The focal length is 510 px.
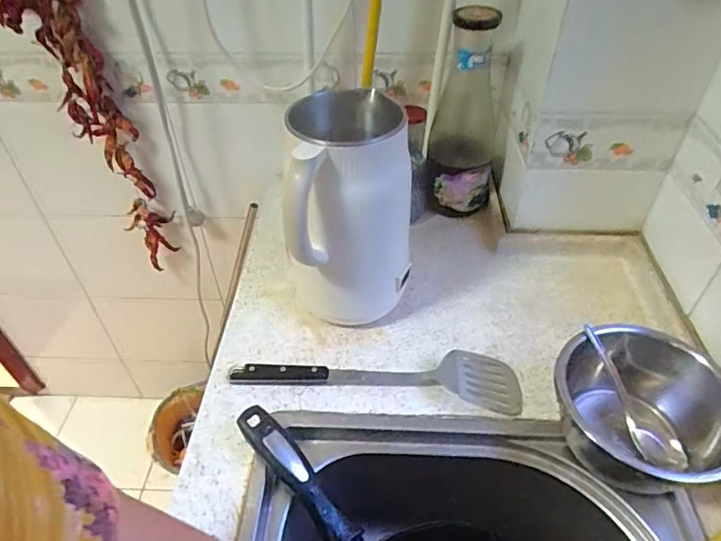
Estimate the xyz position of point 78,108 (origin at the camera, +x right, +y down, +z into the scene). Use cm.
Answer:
(-43.8, -25.2, 78.4)

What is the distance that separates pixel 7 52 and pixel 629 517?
40.00 inches

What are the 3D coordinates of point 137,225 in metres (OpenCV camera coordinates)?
(-0.431, -0.087, 0.977)

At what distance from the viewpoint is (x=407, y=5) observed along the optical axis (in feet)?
2.42

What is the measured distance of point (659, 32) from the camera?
579mm

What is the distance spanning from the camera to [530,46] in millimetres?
745

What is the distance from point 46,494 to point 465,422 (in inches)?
17.36

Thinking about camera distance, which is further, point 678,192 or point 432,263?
point 432,263

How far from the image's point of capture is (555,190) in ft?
2.37

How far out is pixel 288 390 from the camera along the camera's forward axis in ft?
2.01

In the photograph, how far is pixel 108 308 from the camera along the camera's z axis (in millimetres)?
1230

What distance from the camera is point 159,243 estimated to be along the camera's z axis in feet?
3.36

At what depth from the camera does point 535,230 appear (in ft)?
2.52

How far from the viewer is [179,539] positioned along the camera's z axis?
0.30 m

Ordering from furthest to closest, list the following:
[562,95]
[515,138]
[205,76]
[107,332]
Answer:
[107,332], [205,76], [515,138], [562,95]

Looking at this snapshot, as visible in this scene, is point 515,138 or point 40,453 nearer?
point 40,453

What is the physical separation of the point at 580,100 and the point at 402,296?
13.22 inches

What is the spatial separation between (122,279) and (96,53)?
0.56 metres

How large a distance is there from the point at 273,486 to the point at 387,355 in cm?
20.7

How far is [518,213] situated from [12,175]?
0.90 meters

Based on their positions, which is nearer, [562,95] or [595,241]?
[562,95]

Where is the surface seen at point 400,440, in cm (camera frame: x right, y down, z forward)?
(4.5, 19.2, 57.5)

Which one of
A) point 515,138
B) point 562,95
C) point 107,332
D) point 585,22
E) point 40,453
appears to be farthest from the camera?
point 107,332
